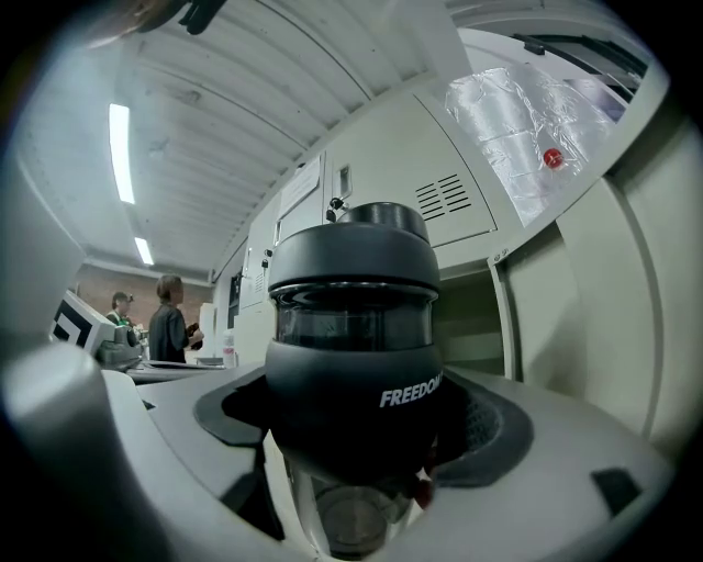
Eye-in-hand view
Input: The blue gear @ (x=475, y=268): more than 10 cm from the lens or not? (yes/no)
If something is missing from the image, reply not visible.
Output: not visible
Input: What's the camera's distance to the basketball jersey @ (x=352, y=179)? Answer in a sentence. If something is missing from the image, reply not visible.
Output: not visible
Input: distance from the spot at pixel (x=256, y=315) to the spot at pixel (x=387, y=189)? Answer in a sentence.
Output: A string stretched from the spot at pixel (x=256, y=315) to the spot at pixel (x=387, y=189) would measure 55.1 cm.
